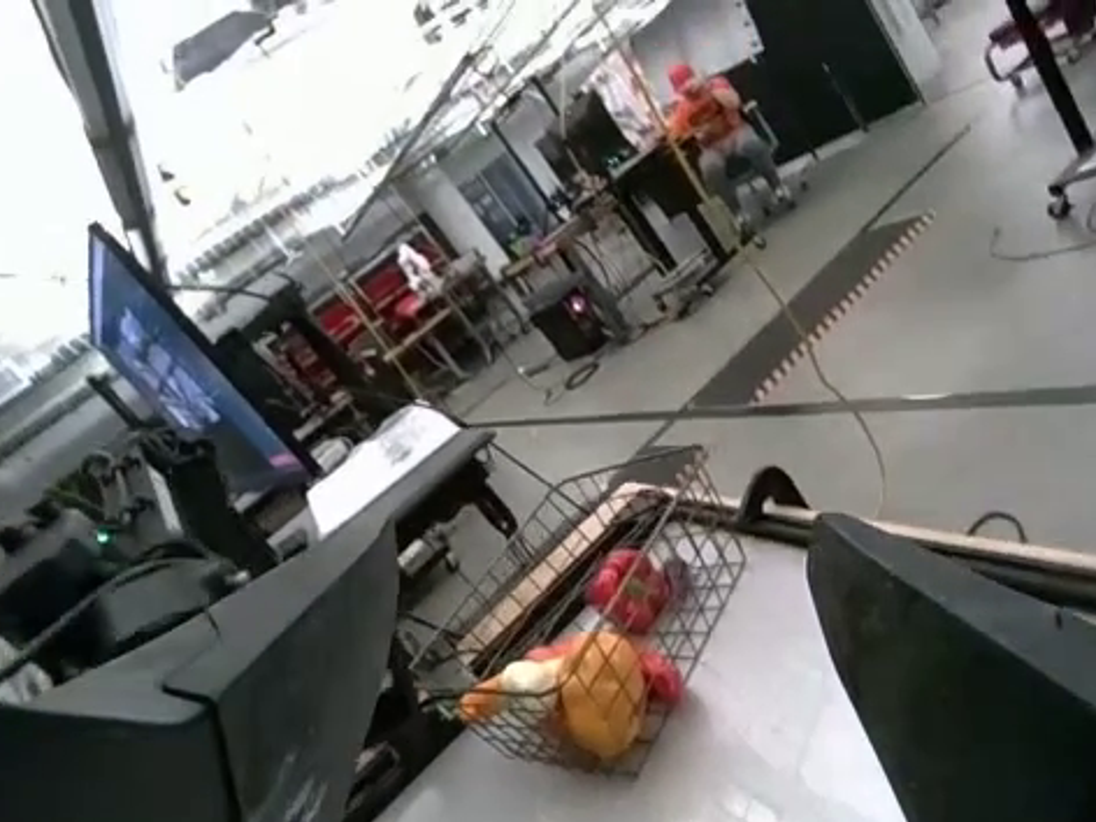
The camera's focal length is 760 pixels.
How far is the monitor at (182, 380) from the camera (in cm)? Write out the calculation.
Real size ≈ 43.5 cm
Edge pixels: (88, 273), (274, 484)
Apparent size = √((274 - 88)² + (484 - 273)²) = 281 px
Depth = focal length × real size / apparent size = 760 × 43.5 / 281 = 117.7 cm
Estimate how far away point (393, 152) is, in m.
5.172
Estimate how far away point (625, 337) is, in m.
5.610
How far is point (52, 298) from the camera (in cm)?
439.2
